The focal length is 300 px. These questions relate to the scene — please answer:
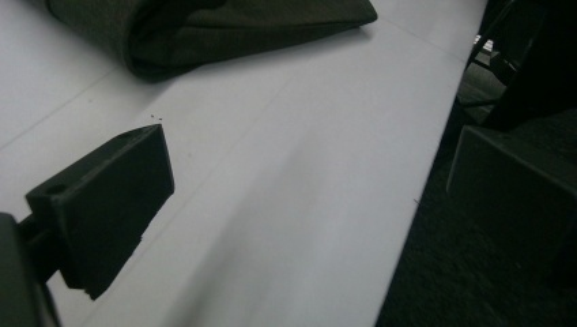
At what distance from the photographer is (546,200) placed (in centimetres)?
6.2

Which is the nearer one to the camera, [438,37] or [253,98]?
[253,98]

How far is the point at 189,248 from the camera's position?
0.460 feet

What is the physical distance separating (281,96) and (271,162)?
0.052m

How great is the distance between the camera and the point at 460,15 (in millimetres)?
287

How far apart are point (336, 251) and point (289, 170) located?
51 millimetres

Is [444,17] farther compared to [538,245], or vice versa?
[444,17]

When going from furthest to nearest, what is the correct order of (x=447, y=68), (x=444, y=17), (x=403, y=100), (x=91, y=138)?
1. (x=444, y=17)
2. (x=447, y=68)
3. (x=403, y=100)
4. (x=91, y=138)

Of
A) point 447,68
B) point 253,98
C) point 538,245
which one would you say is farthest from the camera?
point 447,68

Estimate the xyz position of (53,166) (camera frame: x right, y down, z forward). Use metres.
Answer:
(-0.118, 0.002, 0.148)

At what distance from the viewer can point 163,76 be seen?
18.7 centimetres

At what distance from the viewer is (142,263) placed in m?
0.134

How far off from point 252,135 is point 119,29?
0.088 meters

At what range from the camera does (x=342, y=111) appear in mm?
199

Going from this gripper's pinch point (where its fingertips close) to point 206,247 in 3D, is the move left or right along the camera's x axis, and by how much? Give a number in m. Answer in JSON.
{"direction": "left", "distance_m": 0.044}

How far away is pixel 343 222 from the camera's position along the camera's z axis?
161mm

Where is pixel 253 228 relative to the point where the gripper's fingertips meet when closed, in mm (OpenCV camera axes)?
(-22, 37, 43)

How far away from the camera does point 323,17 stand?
0.699 ft

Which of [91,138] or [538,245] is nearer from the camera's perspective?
[538,245]

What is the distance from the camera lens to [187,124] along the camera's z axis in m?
0.173

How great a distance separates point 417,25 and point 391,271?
22.1 cm

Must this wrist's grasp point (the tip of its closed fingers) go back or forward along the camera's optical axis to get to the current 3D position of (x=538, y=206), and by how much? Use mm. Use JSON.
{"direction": "back", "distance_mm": 44}

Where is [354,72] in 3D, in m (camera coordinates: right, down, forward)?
(0.049, -0.068, 0.219)

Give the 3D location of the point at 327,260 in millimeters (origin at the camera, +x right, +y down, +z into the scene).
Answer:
(19, 49, 149)

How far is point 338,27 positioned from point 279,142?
0.353 feet

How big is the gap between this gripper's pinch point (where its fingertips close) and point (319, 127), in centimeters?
8.5

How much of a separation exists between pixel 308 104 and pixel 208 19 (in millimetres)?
80
